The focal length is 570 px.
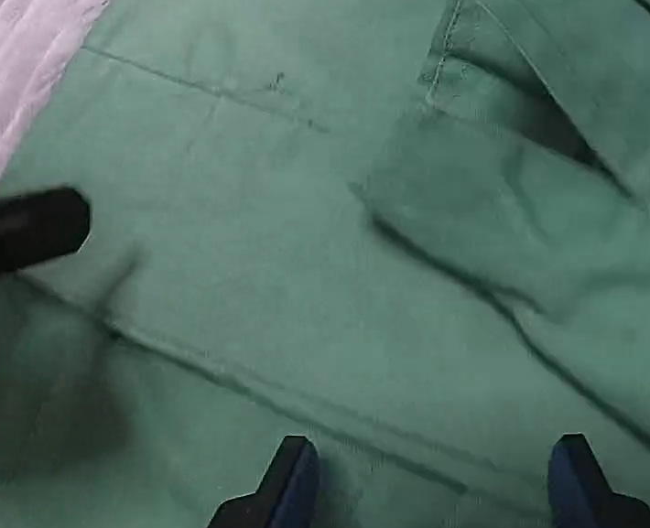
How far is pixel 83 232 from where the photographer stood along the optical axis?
0.14 m

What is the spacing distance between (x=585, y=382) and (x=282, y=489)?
7.0 cm

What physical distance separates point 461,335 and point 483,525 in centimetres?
4.5

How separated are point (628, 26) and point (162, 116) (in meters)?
0.16

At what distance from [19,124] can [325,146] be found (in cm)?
18.6

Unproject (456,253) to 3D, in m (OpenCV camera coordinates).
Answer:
(0.032, -0.003, 0.137)

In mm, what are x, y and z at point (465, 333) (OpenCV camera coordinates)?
(33, 16, 129)

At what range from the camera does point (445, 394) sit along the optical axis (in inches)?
4.96

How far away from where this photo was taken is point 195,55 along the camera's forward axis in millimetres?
199

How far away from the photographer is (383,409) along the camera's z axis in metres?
0.13

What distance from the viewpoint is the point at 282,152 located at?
0.556 feet

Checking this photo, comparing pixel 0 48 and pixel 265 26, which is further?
pixel 0 48

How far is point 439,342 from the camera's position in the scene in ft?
0.43

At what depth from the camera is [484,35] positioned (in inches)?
6.18

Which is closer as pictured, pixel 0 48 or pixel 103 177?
pixel 103 177

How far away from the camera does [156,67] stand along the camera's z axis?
0.20m

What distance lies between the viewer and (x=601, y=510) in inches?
3.14

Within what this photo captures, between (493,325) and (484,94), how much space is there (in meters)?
0.07

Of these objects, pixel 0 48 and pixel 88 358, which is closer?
pixel 88 358

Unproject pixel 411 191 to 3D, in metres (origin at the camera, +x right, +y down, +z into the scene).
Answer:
(0.023, -0.019, 0.149)

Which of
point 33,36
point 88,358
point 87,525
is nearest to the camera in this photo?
point 87,525

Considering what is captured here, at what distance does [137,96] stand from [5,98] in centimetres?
14.0

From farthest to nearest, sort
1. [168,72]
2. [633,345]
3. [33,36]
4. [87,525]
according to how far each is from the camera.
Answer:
[33,36] → [168,72] → [87,525] → [633,345]
